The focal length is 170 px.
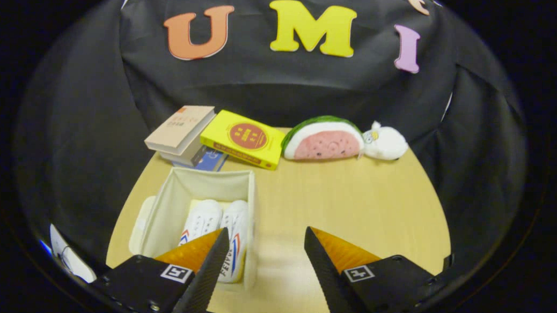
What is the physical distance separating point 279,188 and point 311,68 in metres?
0.480

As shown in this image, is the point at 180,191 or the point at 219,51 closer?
the point at 180,191

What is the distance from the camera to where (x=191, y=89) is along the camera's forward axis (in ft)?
1.944

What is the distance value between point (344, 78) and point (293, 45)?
0.752ft

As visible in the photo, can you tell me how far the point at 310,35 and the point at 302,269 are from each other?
0.736 m

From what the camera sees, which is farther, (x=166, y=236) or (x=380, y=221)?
(x=380, y=221)

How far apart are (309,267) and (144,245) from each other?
0.945 ft

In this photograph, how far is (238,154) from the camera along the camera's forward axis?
437 millimetres

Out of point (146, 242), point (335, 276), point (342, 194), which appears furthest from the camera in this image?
point (342, 194)

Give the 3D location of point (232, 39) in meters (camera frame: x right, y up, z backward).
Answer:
(-0.156, 0.473, -0.455)

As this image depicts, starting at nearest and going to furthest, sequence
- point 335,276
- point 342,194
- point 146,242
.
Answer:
point 335,276 → point 146,242 → point 342,194

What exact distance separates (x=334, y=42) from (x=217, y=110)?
0.549 metres

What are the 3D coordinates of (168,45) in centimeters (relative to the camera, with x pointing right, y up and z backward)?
(-43.4, 51.5, -43.1)

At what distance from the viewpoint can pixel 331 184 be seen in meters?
0.430

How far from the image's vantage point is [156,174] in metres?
0.405

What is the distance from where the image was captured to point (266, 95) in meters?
0.615

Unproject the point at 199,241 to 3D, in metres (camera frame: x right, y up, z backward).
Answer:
(-0.060, -0.075, -0.108)

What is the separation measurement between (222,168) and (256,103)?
33.8cm

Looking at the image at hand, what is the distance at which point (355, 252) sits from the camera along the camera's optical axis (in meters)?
0.091

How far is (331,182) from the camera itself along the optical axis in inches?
17.13

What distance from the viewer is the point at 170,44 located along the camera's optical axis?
0.430m

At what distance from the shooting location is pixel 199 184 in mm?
313

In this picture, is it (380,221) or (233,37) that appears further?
(233,37)
